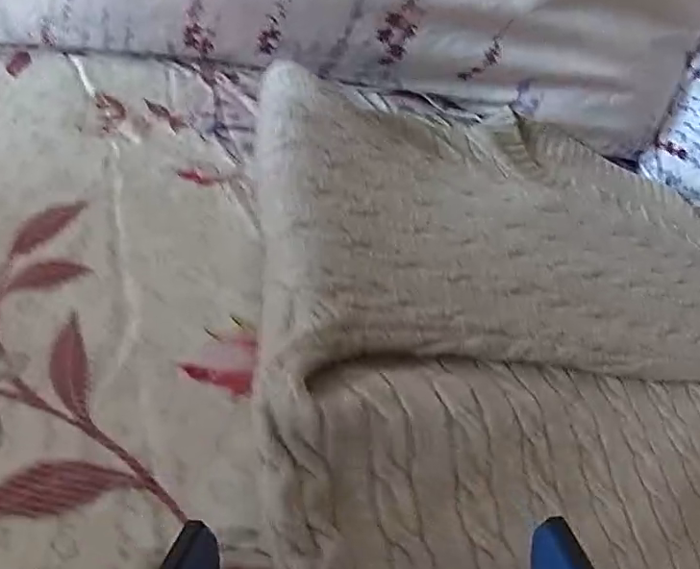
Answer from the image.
Query: does pixel (280, 56) sit closer to the lens than pixel (370, 356) does
A. No B. Yes
Result: A
Query: Looking at this photo, what's the depth of pixel (293, 340)?
A. 5 centimetres B. 11 centimetres C. 7 centimetres D. 16 centimetres
Result: D
Query: Which of pixel (588, 264) or pixel (669, 414) is the shorter distance from the camera?
A. pixel (669, 414) B. pixel (588, 264)
Result: A
Query: distance from camera to pixel (378, 566)?
A. 4 centimetres B. 24 centimetres C. 7 centimetres D. 13 centimetres
Result: D
Query: i need the depth for pixel (306, 138)
A. 24 centimetres B. 48 centimetres
Result: A
Query: Please determine how far apart pixel (370, 356) and pixel (280, 56) are.
A. 5 centimetres B. 41 centimetres C. 20 centimetres D. 10 centimetres
Result: C
